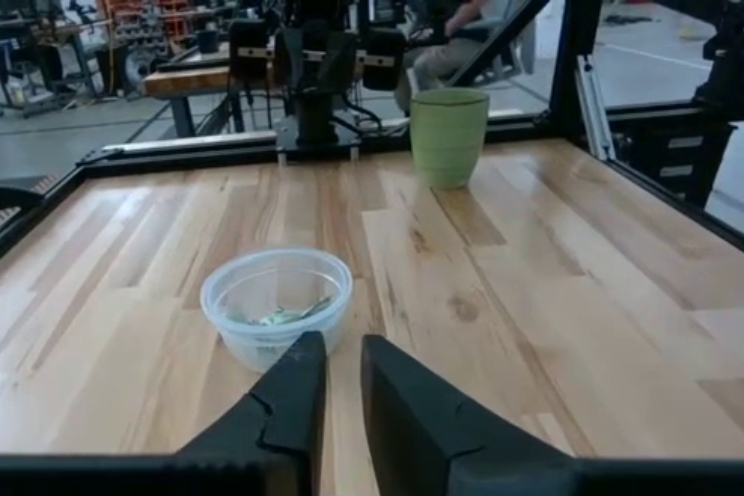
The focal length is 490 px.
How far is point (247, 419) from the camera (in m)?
0.067
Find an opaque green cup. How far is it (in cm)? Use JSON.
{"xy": [448, 110], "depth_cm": 54.1}
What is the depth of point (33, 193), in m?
0.631
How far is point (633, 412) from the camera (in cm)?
28.7
